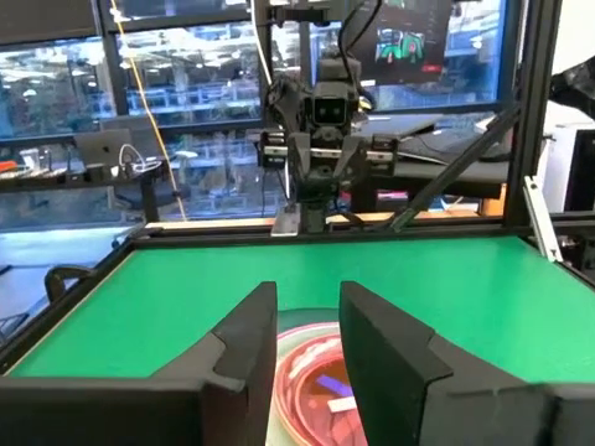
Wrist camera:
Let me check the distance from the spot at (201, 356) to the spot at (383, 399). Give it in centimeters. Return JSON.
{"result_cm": 3.5}
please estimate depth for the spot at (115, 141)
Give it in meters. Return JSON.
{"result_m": 2.179}
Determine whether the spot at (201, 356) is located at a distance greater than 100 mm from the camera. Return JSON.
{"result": false}
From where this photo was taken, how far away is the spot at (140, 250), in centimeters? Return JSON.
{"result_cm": 75.8}
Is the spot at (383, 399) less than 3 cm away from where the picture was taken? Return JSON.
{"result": false}
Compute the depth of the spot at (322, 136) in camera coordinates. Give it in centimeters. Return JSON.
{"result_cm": 53.7}
